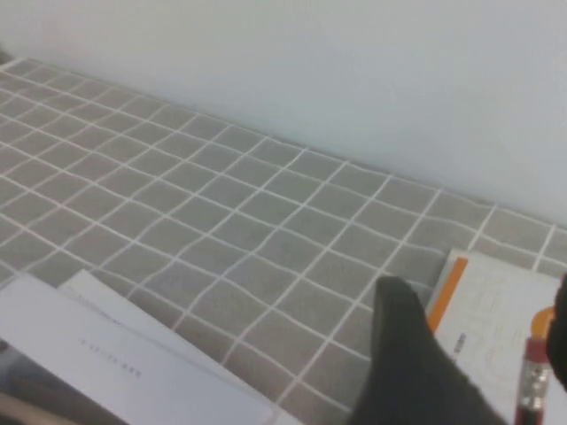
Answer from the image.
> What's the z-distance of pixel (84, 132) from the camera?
610 millimetres
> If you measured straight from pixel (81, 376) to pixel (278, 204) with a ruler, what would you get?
233 millimetres
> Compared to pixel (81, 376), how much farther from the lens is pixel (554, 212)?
141 millimetres
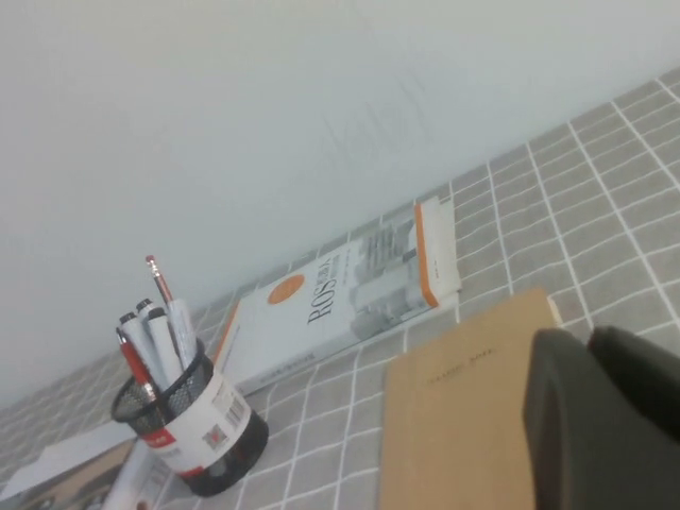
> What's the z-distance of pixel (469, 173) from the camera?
774 millimetres
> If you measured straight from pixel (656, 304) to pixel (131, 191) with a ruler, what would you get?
671 millimetres
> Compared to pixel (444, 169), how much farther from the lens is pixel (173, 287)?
152 millimetres
